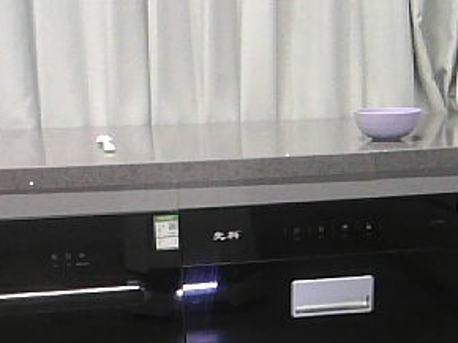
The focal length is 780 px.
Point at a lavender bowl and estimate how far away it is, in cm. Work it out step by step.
Position in the image: (379, 122)
Edge pixels: (357, 124), (416, 124)
Size in pixels = 416 - 357 = 59 px
Physical size ≈ 11.2 cm
Distance = focal length · physical size / size in pixels = 780 · 11.2 / 59 = 148.1 cm
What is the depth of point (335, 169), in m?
1.426
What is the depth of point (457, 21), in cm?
201.3
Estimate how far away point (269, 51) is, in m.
1.951
